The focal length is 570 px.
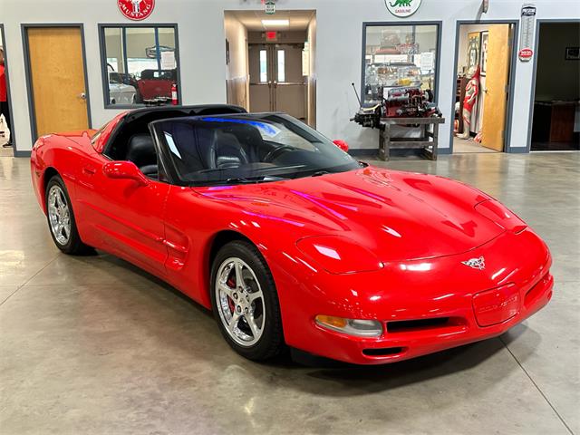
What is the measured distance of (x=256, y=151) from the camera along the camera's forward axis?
3.63m

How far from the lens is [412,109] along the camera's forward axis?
32.1 feet

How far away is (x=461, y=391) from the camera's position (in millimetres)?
2557

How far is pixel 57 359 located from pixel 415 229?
1896 mm

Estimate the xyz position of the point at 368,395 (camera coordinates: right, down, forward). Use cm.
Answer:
(34, 78, 253)

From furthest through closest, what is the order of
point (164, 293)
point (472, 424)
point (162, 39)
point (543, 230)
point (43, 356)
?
point (162, 39) → point (543, 230) → point (164, 293) → point (43, 356) → point (472, 424)

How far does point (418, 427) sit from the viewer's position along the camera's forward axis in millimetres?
2295

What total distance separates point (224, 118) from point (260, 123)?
0.24m

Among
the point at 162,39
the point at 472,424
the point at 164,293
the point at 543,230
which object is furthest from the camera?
the point at 162,39

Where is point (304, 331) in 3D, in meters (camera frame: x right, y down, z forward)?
(0.06, 0.49, 2.47)

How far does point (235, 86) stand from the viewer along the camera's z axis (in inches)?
514

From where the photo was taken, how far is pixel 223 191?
123 inches

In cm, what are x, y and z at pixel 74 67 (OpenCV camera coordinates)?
(-395, -275, 1054)

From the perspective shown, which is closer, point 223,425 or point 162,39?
point 223,425

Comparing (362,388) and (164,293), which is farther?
(164,293)

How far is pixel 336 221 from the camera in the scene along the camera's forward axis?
2.73m

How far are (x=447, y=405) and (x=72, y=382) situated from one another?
1.69m

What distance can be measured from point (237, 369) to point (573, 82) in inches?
531

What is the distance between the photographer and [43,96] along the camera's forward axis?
1069 centimetres

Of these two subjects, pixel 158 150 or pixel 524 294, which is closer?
pixel 524 294

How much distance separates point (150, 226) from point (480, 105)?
36.5ft

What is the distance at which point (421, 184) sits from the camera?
340 centimetres

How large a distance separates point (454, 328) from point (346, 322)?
46 centimetres
